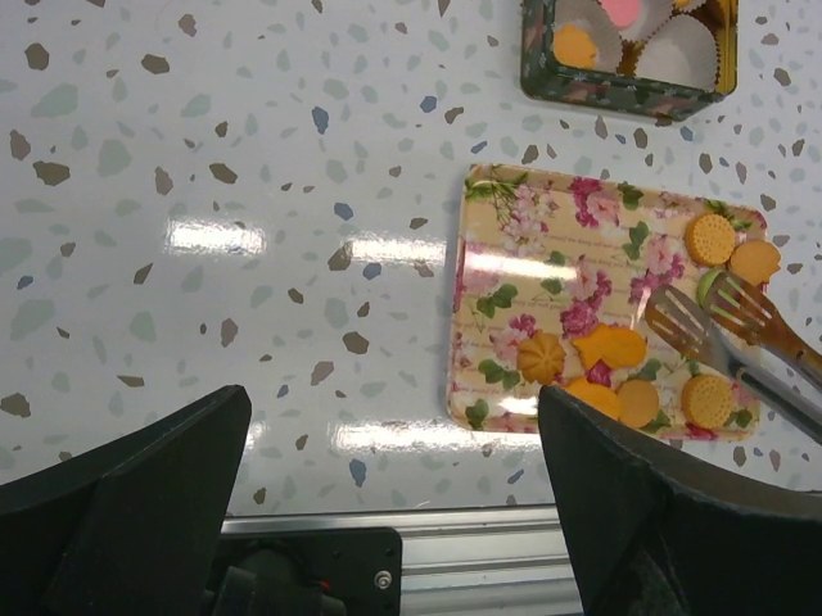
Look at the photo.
For the orange cookie at (x=709, y=236) to get to the tray at (x=567, y=253), it must be dragged across the image to the left.
To place the tray at (x=567, y=253) at the spatula at (x=786, y=345), the robot would have to move it horizontally to the right in the image.
the on-screen vertical direction for getting the orange cookie at (x=709, y=236) to the spatula at (x=786, y=345) is down
